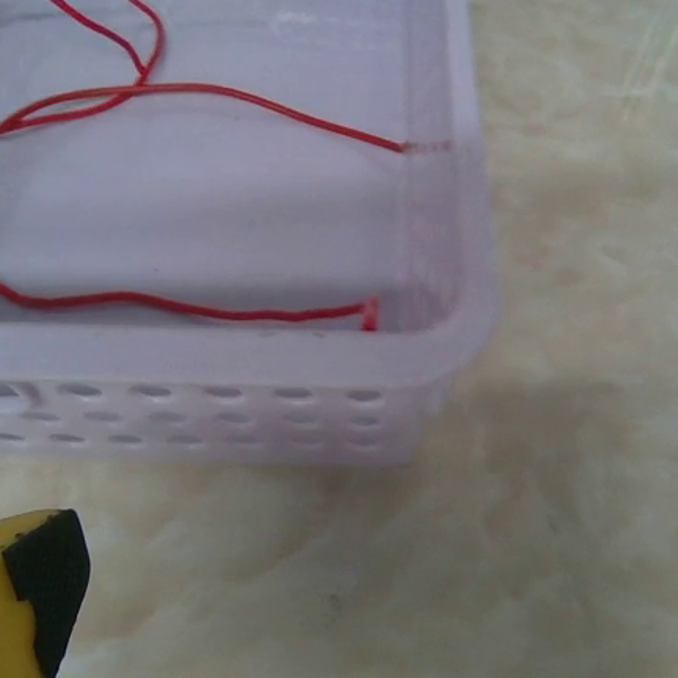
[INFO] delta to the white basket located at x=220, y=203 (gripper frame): Left: 0.06 m / up: 0.01 m / forward: 0.15 m
